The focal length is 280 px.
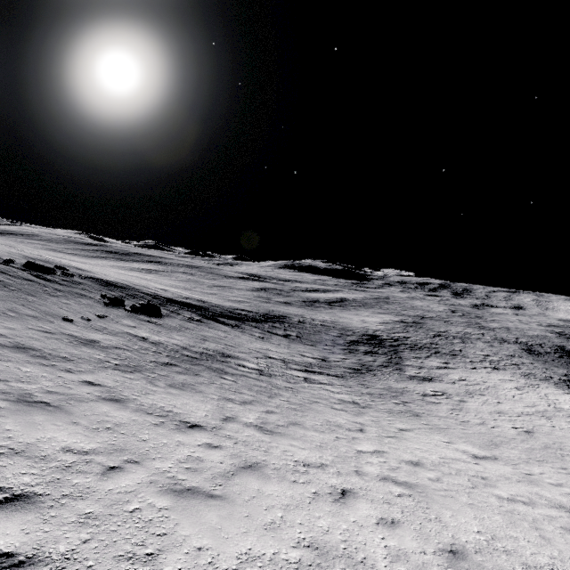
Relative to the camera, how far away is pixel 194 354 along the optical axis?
16.2m

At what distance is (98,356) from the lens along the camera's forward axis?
1076 cm

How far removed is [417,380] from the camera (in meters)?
24.1

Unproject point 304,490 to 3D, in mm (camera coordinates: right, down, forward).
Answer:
(409, 4381, 6082)

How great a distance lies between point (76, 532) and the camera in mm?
3594

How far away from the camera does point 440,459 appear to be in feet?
33.2

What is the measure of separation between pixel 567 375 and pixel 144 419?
146ft

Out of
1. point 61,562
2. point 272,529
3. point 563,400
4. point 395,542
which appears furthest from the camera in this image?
point 563,400

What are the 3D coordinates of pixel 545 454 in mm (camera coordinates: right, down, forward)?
(11797, 7683, 12906)

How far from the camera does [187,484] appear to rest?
518cm

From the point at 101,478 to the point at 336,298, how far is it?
7050 cm

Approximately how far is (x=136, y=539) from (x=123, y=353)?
9.88 m

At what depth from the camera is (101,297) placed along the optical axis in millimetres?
21578

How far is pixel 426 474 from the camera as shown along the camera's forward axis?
338 inches

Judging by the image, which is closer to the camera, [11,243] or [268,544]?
[268,544]

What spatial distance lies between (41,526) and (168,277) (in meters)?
63.5

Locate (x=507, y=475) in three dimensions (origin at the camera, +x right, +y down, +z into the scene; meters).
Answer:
(7.76, 6.64, 9.95)

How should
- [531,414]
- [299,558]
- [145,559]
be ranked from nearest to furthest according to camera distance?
[145,559] → [299,558] → [531,414]

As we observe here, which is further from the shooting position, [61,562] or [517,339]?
[517,339]

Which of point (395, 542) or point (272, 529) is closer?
point (272, 529)

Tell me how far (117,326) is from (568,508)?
20.0 m

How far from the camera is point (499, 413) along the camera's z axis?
18484mm

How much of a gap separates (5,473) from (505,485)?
12559mm
